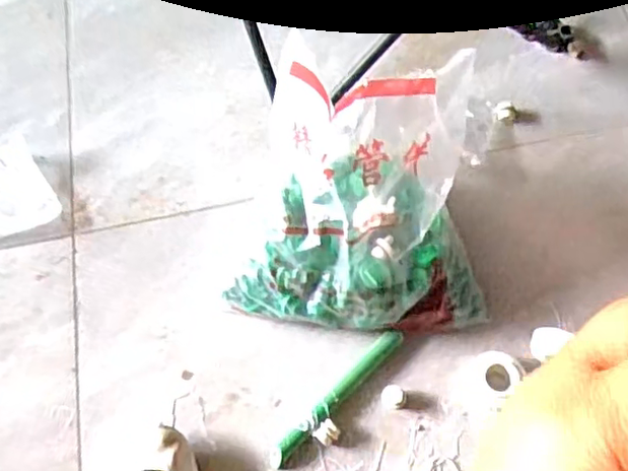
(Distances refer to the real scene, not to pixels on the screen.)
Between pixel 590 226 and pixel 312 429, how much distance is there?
0.41m

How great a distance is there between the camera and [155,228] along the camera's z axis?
0.80m

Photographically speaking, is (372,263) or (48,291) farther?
(48,291)

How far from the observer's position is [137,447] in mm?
686

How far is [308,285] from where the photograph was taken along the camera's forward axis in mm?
696

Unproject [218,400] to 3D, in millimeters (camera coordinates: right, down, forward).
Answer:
(-105, 182, 716)

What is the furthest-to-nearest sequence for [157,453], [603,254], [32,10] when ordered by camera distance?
1. [32,10]
2. [603,254]
3. [157,453]

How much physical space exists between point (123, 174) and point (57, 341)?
242 mm

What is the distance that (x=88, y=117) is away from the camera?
93.1 centimetres

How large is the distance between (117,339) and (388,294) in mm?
325

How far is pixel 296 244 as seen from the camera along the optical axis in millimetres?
686

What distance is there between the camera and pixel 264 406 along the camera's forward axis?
709 millimetres

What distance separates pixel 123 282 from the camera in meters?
0.79

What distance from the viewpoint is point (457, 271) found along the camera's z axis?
2.342 feet

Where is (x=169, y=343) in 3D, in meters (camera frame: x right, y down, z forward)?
(-0.167, 0.125, 0.752)

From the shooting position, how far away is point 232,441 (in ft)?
2.29

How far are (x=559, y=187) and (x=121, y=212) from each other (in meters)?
0.56

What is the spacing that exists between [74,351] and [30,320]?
0.07 m

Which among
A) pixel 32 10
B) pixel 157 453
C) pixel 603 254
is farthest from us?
pixel 32 10

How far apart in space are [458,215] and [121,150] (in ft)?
1.52

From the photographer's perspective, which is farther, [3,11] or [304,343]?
[3,11]

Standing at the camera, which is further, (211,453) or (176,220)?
(176,220)

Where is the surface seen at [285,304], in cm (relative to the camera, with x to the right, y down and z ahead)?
(-3.1, 7.6, 71.6)
